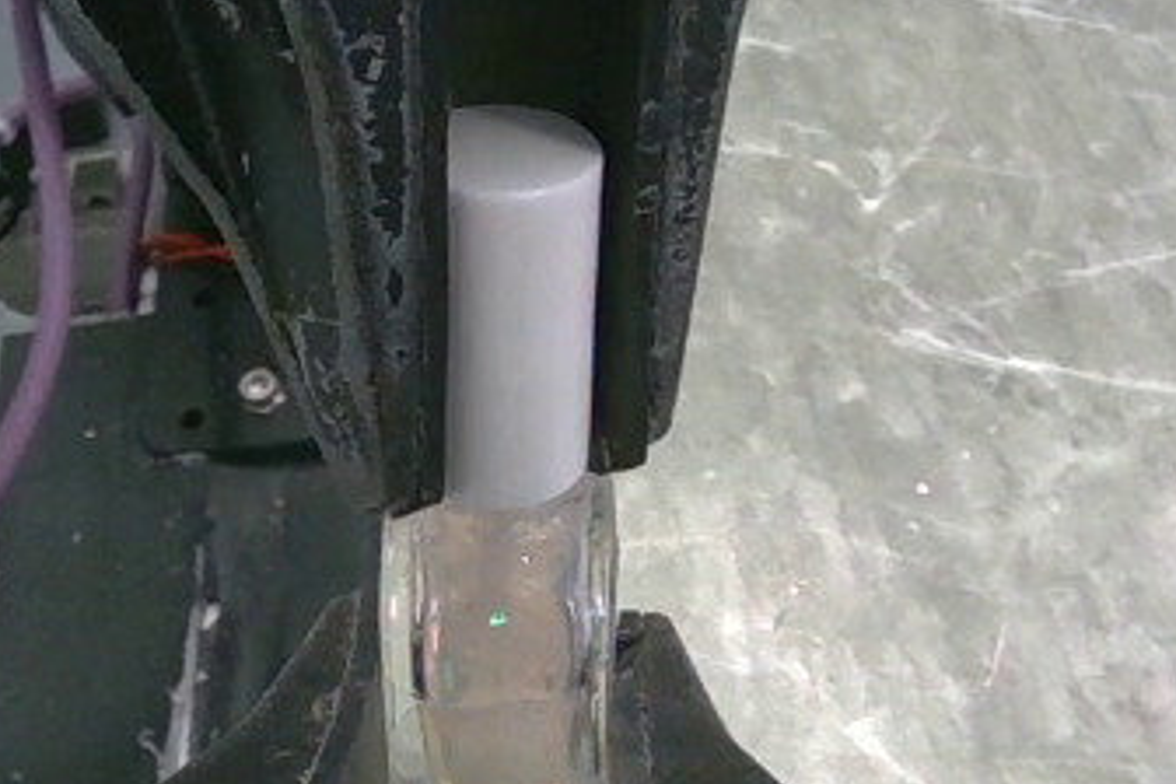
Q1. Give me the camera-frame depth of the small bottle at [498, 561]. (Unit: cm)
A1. Approx. 12.9 cm.

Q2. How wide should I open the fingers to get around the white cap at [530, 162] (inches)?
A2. Approx. 0.4 in.

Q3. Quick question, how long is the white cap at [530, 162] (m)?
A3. Approx. 0.032 m.

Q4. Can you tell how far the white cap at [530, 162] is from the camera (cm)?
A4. Approx. 11.2 cm.

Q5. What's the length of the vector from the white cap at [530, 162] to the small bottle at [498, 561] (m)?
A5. Approx. 0.035 m.

